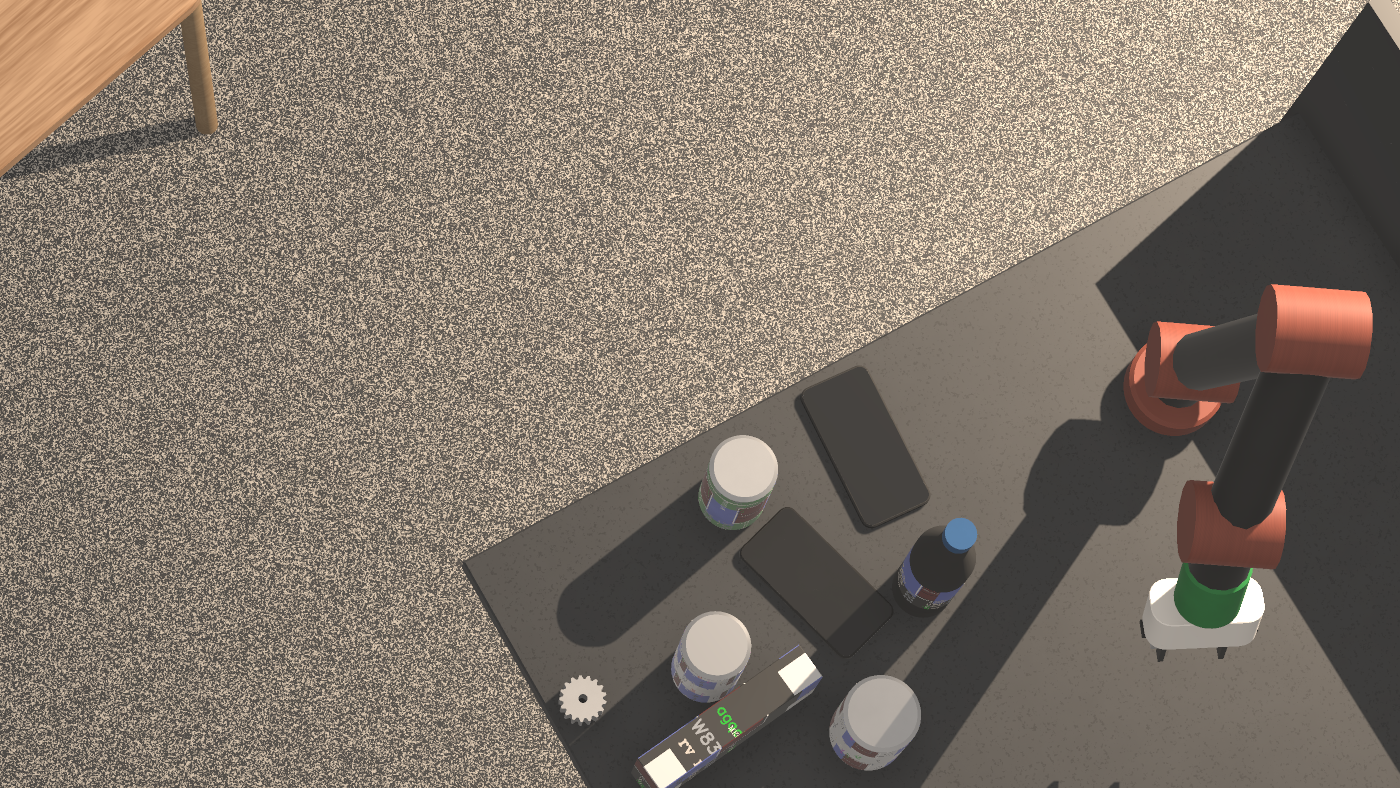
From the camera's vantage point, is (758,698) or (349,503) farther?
(349,503)

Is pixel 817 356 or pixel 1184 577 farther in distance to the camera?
pixel 817 356

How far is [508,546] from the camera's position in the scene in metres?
3.273

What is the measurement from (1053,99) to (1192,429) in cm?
117.2

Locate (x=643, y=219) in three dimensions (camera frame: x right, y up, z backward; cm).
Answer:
(-7.3, 22.6, -434.3)

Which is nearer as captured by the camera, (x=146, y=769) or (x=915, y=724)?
(x=915, y=724)

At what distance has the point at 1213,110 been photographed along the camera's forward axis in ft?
14.622

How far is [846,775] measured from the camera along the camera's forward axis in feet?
10.636

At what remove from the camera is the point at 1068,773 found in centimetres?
326.2

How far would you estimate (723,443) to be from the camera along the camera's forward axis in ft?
10.484

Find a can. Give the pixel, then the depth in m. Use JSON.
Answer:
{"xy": [738, 482], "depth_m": 3.185}

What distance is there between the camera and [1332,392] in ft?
11.133

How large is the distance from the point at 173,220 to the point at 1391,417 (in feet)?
5.426

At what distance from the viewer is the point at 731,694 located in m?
3.168

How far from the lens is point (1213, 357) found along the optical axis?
307.6 centimetres

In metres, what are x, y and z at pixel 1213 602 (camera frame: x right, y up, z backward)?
(0.465, -0.189, -3.043)

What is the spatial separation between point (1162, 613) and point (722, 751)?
437 millimetres

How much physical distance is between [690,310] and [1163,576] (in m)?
1.134
